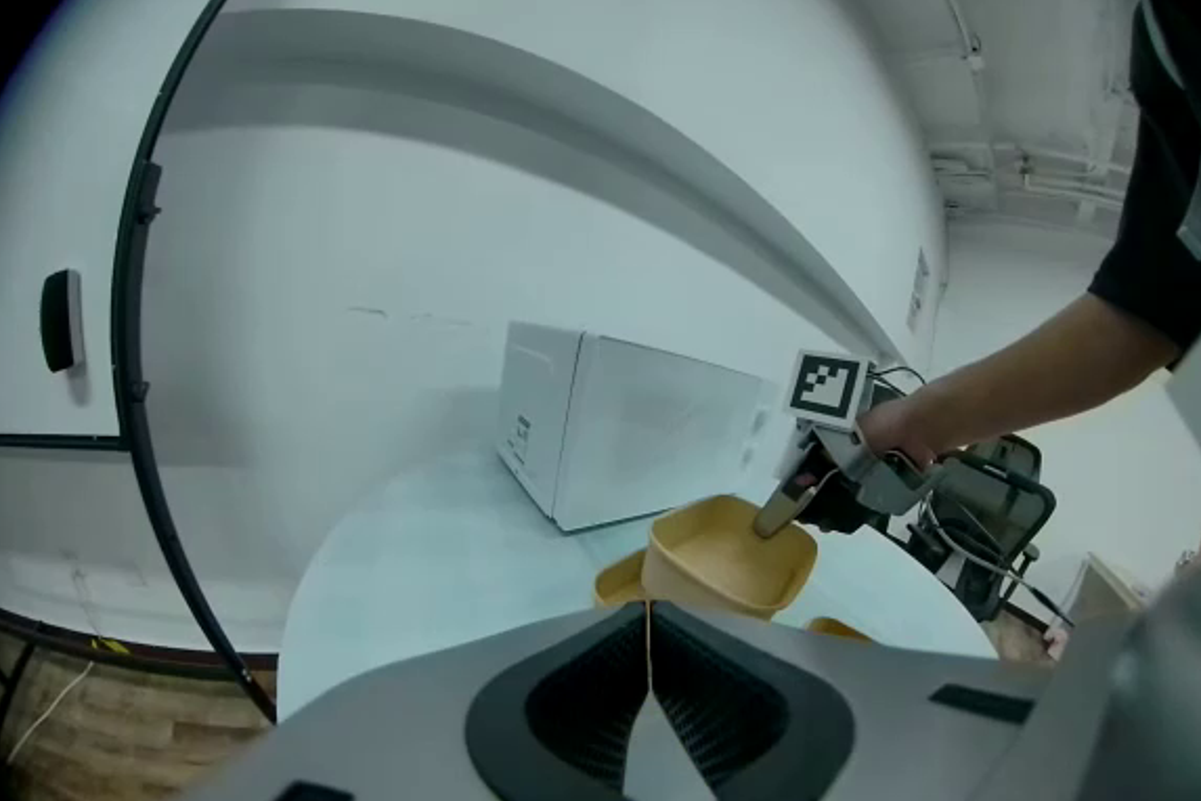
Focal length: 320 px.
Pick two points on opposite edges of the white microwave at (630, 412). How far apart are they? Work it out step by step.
Real size ≈ 23.7 cm
Endpoints: (603, 524), (647, 349)
Apparent size = sqrt((647 - 603)^2 + (524 - 349)^2) = 180 px
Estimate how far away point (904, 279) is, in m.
1.446
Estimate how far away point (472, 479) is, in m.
0.479
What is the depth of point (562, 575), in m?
0.335
